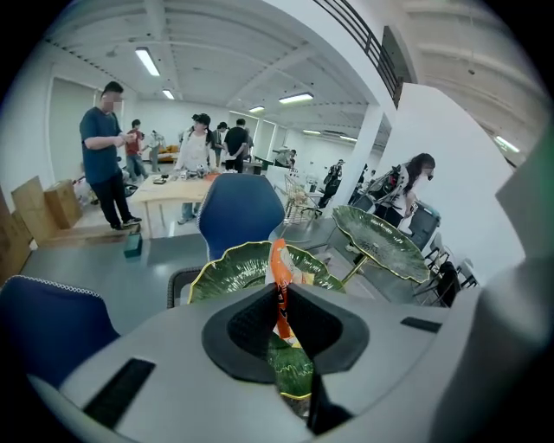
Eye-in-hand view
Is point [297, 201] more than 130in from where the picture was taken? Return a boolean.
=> false
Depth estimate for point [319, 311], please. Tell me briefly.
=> Looks like 2.7in.
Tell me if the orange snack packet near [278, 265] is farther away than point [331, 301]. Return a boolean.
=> true
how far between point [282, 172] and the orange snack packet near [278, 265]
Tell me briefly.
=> Roughly 188.1in in a straight line.
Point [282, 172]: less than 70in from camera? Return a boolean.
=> false
